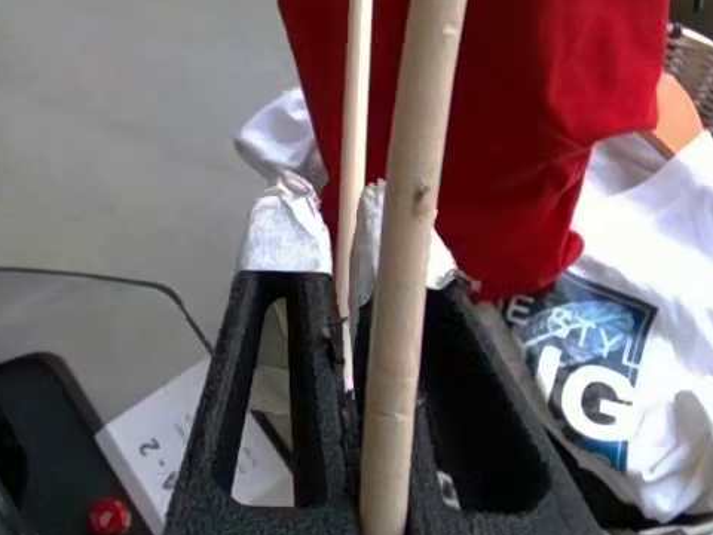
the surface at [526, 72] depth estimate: 43.8 cm
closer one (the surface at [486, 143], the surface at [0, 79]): The surface at [486, 143]
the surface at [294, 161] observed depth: 62.3 cm
